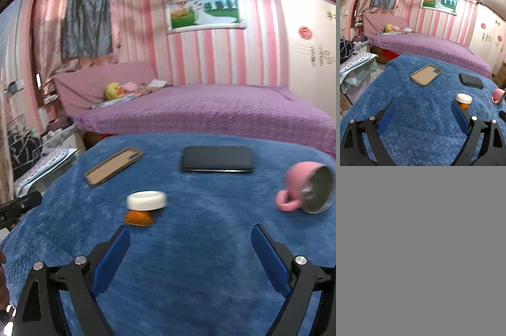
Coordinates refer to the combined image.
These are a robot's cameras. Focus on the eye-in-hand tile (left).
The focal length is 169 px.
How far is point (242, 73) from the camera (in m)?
2.240
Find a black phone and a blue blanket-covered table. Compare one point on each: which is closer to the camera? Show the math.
Black phone: at (216, 162), depth ≈ 33.6 cm
Blue blanket-covered table: at (202, 272), depth ≈ 17.6 cm
Depths: 17.6 < 33.6
Closer: blue blanket-covered table
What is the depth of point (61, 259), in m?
0.177
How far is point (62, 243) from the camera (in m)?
0.209
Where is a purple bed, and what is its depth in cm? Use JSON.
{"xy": [216, 111], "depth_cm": 90.7}
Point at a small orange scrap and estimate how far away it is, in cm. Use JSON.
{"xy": [138, 218], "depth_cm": 23.4}
